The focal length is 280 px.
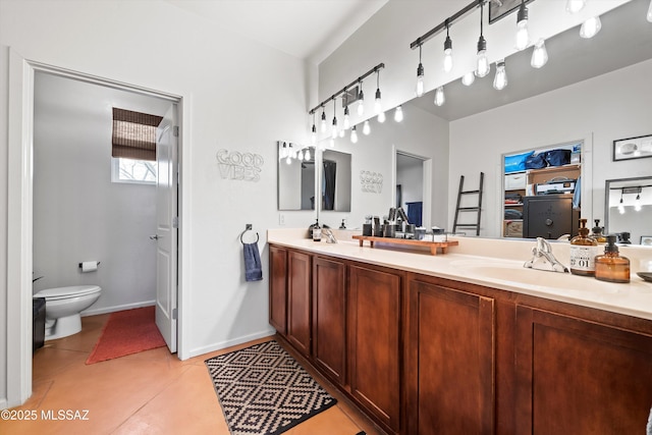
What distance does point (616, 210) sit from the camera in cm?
113

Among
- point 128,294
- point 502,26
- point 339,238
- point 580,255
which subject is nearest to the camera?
point 580,255

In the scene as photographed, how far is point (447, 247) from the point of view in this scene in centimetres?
167

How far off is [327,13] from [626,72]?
190 centimetres

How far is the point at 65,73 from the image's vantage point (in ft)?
5.70

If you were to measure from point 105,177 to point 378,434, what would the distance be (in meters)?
3.55

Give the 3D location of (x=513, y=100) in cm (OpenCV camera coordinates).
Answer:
(97, -60, 142)

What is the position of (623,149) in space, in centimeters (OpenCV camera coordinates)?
(119, -27, 110)

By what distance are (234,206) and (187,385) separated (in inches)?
52.3

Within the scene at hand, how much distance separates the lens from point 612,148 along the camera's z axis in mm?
1130

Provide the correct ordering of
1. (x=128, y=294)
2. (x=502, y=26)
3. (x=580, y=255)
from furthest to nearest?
(x=128, y=294) → (x=502, y=26) → (x=580, y=255)

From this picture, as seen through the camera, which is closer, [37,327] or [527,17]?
[527,17]

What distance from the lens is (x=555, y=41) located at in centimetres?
126

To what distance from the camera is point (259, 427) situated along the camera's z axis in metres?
1.44

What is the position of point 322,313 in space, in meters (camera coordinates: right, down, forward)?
(-0.02, 0.61, 1.75)

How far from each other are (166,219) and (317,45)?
6.84 ft

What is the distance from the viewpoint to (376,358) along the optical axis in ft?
4.39

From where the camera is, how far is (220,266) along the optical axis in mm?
2303

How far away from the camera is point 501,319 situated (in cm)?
89

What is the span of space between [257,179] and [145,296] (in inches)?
87.0

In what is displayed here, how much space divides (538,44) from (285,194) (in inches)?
79.3

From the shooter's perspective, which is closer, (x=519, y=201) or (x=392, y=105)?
(x=519, y=201)

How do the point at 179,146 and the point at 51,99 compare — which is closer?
the point at 179,146
